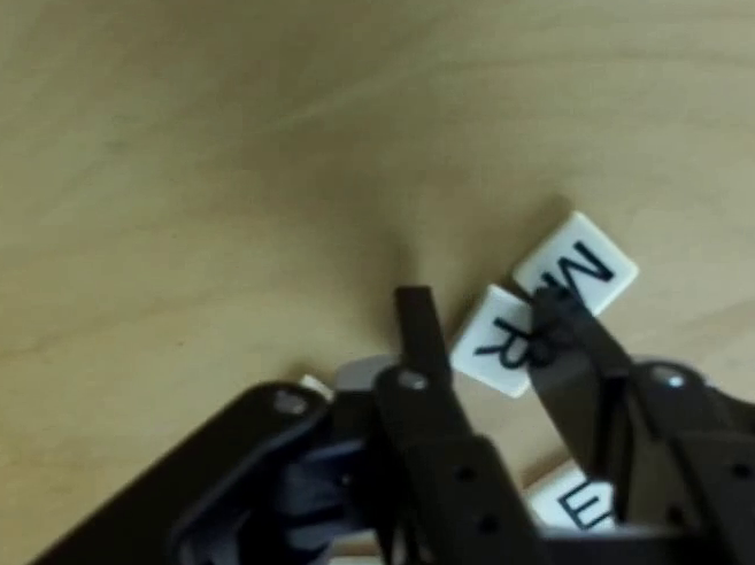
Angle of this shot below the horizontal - 70°
